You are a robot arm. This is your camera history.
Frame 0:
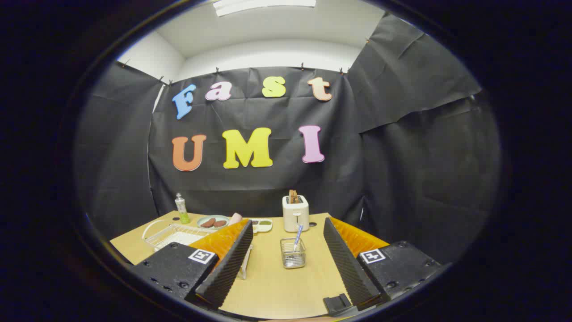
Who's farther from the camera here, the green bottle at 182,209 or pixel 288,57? The more distant is pixel 288,57.
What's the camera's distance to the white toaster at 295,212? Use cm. Around 63.4 centimeters.
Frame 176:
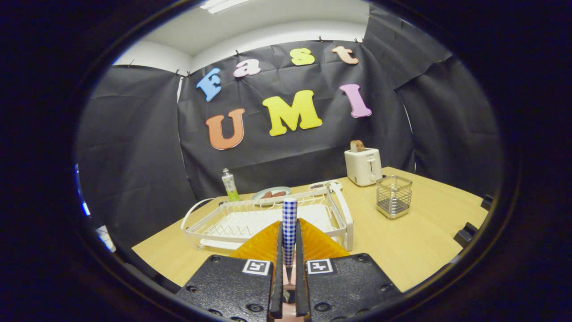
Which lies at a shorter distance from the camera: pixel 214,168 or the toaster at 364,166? The toaster at 364,166 sits closer.
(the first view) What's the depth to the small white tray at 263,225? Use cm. Approximately 68.7 centimeters.
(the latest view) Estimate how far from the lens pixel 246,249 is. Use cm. It's 8.3 centimeters away.
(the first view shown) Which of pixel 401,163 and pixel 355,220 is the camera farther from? Pixel 355,220 is farther.
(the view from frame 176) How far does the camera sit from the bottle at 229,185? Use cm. 63.4 centimeters, roughly.
